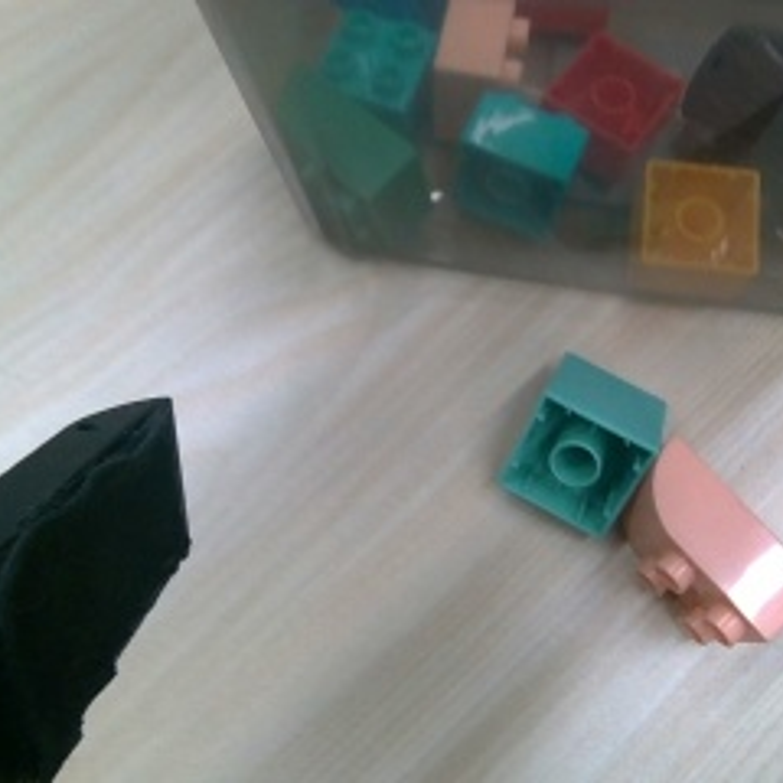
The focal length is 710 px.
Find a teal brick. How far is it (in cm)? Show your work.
Pixel: (376, 57)
Opposite edges: (330, 49), (423, 80)
Span in the image = √((423 − 330)² + (80 − 49)²) = 98 px
Real span ≈ 1.8 cm
Distance = focal length × real span / span in the image = 710 × 1.8 / 98 = 13.0 cm
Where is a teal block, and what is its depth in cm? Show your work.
Pixel: (588, 448)
Opposite edges: (551, 514), (622, 382)
Span in the image = √((622 − 551)² + (514 − 382)²) = 150 px
Real span ≈ 4.1 cm
Distance = focal length × real span / span in the image = 710 × 4.1 / 150 = 19.4 cm
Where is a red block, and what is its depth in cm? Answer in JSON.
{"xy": [618, 92], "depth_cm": 12.6}
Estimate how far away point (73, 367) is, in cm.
20.9
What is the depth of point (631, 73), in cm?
12.0
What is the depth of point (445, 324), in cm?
21.5
